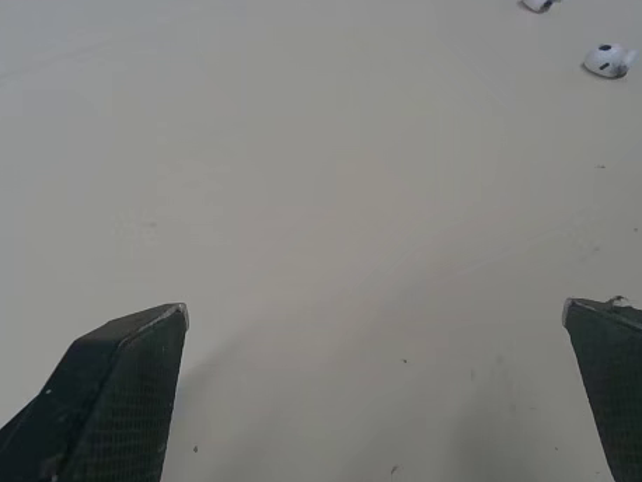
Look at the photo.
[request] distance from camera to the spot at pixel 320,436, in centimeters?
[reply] 12.5 cm
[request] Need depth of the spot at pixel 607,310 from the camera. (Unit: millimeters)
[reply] 90 mm
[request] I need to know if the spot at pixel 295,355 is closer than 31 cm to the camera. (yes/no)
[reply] yes
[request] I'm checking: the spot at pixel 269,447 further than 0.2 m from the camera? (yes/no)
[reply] no
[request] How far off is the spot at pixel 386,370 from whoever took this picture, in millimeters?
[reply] 138 mm
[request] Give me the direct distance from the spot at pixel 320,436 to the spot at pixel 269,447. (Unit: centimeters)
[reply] 1.2 cm
